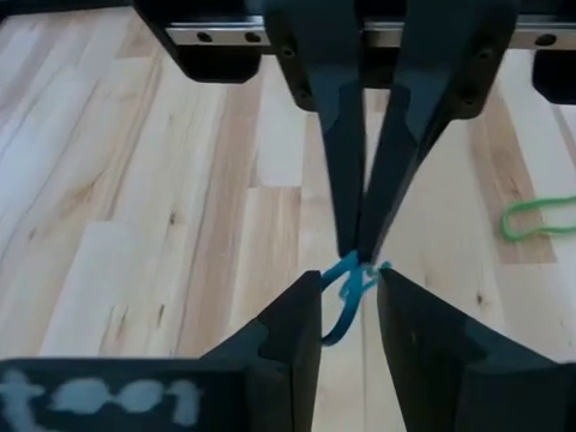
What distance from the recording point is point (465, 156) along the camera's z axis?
1.001 feet

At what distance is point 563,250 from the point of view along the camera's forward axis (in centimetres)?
25.1

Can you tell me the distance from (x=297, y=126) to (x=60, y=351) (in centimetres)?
24.9

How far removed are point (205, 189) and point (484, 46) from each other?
0.834ft

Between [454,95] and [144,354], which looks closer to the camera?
[454,95]

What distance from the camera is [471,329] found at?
6.8cm

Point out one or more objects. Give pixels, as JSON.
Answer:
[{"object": "thin teal-blue band", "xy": [346, 295]}, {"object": "green band", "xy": [551, 216]}]

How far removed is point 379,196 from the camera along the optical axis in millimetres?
110

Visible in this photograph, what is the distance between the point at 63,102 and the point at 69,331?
0.843 ft

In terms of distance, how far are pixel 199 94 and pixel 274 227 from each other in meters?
0.181

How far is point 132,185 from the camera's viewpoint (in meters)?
0.343

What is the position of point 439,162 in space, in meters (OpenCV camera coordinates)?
(0.123, -0.043, 0.306)

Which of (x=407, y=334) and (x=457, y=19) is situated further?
(x=457, y=19)

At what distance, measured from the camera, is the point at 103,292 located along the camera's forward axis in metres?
0.291

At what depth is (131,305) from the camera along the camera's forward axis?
282 millimetres

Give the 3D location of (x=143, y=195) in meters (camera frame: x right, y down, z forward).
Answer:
(-0.121, -0.018, 0.336)

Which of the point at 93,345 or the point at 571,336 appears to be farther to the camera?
the point at 93,345

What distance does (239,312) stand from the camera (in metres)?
0.266
